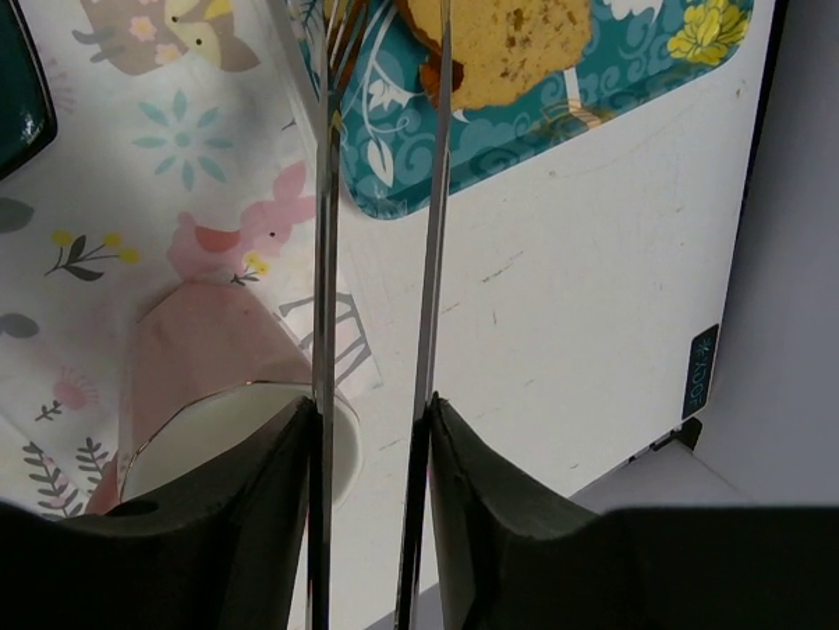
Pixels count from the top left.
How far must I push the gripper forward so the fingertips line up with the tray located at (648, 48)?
about 24.5 cm
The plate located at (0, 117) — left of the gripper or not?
yes
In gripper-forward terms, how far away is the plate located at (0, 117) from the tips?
about 9.1 cm
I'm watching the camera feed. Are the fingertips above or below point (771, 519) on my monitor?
above
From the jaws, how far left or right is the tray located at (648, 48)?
15.1 cm right
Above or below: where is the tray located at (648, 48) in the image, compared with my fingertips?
above
